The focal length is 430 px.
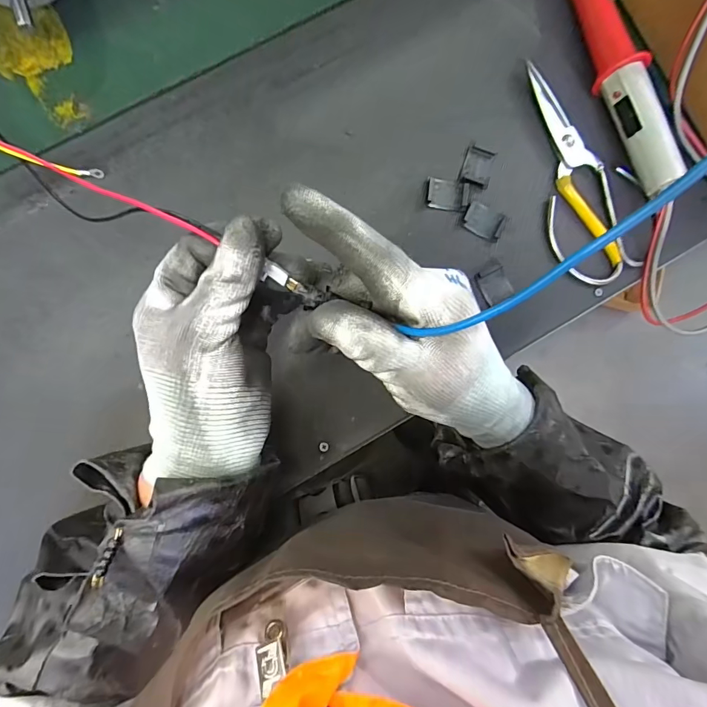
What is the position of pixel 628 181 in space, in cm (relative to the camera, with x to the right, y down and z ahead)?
(24.2, -15.1, 38.0)

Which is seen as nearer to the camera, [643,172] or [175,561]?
[175,561]

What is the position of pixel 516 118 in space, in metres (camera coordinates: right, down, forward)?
(0.142, -0.206, 0.376)

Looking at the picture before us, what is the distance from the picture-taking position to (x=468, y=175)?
0.377m

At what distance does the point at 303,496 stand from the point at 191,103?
1.143ft

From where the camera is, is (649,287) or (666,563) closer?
(666,563)

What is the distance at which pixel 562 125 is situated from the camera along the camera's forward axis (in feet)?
1.235

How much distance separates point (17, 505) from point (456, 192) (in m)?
0.446

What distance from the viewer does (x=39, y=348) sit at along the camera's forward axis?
1.109 ft

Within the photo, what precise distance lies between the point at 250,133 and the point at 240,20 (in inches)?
3.97

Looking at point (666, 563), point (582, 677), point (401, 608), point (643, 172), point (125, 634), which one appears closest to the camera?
point (582, 677)

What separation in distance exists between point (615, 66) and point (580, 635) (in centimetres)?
41.2

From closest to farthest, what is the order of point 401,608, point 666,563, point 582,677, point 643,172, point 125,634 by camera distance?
point 582,677 → point 401,608 → point 125,634 → point 666,563 → point 643,172

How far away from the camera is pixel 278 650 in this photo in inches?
7.29

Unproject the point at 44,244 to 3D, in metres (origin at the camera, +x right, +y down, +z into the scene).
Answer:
(-0.252, -0.088, 0.344)

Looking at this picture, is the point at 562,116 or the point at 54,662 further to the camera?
the point at 562,116

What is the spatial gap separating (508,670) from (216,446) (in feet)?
0.526

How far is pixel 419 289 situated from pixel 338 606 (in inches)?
6.43

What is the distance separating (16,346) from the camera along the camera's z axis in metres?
0.332

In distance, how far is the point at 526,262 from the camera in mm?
373

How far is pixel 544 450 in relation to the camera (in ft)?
0.829

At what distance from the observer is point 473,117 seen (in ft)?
1.232

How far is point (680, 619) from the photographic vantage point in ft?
0.646
